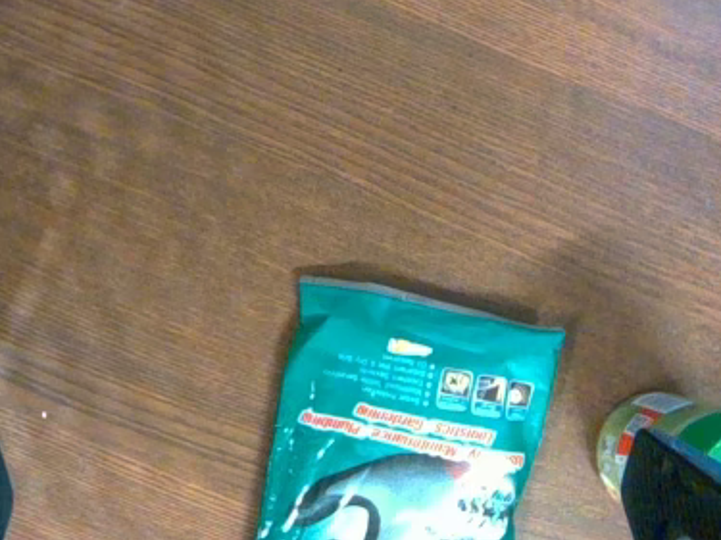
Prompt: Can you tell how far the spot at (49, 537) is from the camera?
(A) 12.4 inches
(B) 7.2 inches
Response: (A)

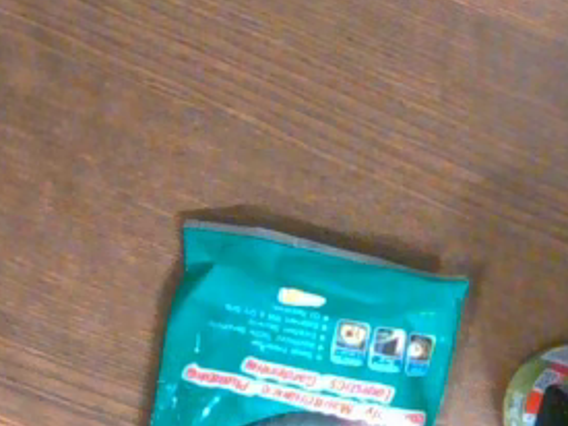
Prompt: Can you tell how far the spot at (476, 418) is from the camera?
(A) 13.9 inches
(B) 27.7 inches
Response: (A)

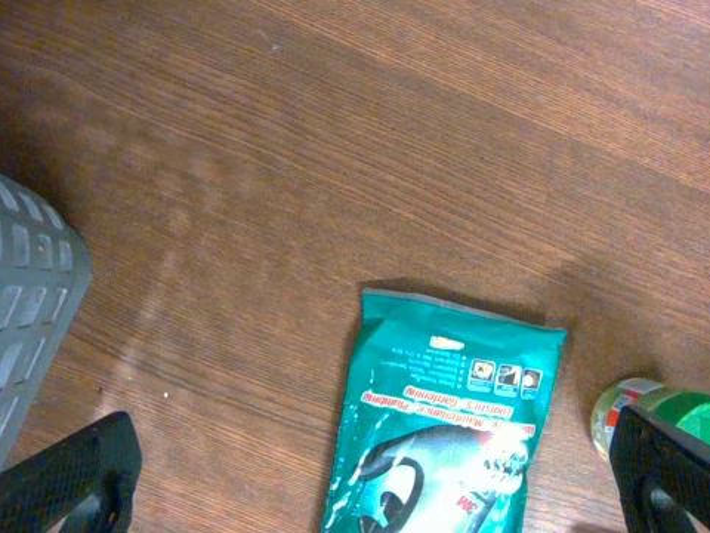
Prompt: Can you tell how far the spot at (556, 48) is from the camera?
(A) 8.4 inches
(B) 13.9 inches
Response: (B)

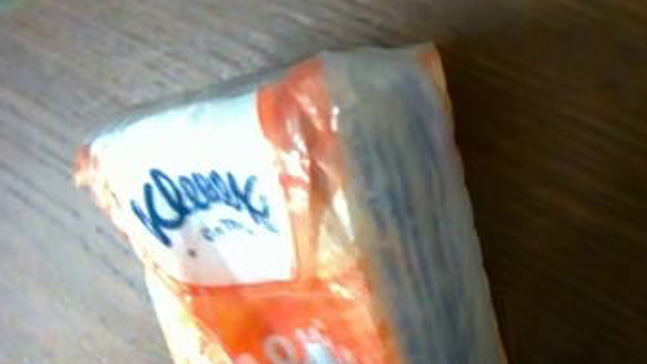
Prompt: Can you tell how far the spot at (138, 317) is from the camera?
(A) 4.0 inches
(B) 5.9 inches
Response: (B)

